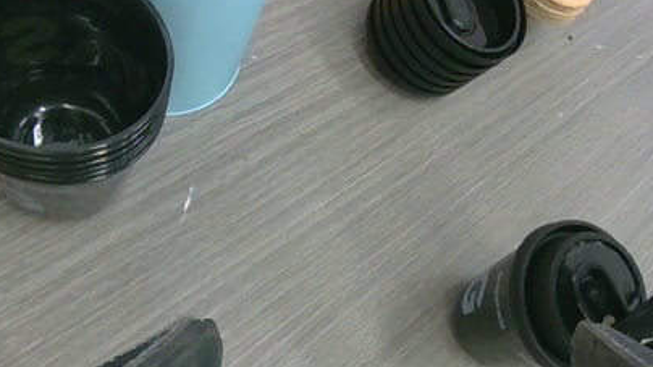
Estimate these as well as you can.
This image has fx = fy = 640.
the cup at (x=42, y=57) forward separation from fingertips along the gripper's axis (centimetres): 18.1
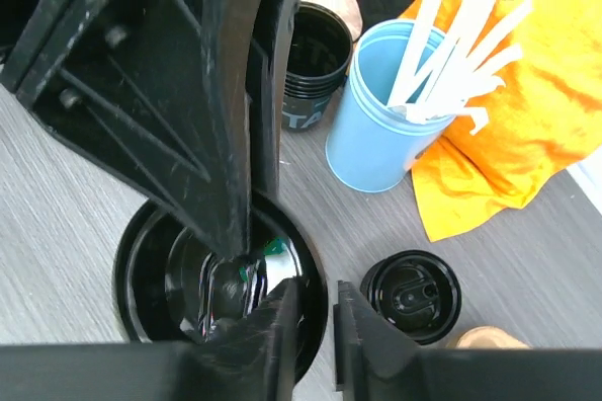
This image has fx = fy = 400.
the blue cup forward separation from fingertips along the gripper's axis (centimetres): 22.8
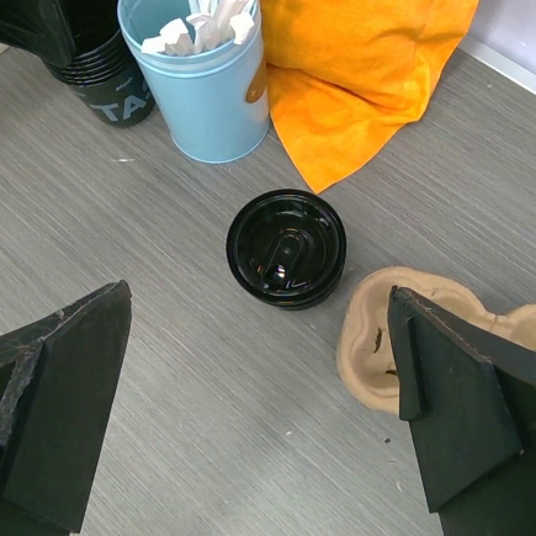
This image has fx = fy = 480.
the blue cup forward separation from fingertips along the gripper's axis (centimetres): 25.4
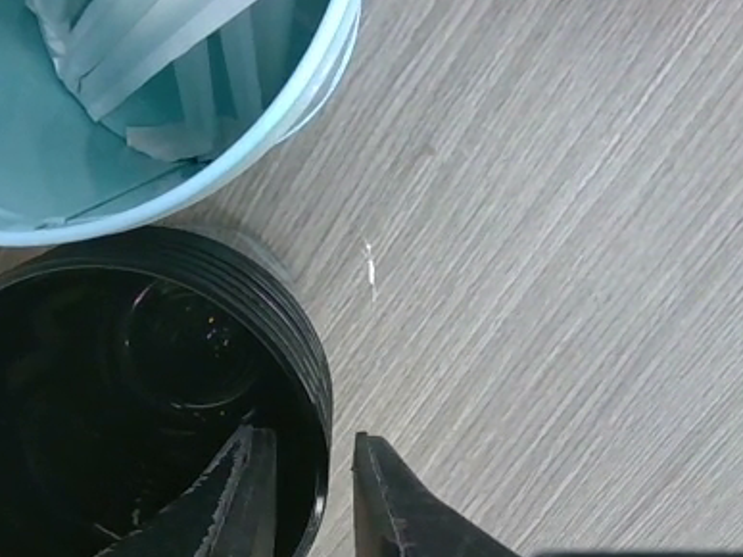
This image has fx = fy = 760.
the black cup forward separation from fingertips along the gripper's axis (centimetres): 5.1
